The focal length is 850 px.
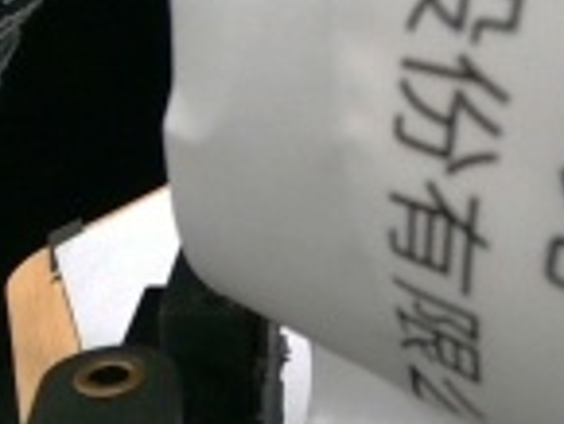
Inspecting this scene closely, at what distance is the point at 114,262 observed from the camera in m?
0.405

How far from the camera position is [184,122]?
0.245 ft

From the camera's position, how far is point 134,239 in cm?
41.0

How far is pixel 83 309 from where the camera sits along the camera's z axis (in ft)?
1.310
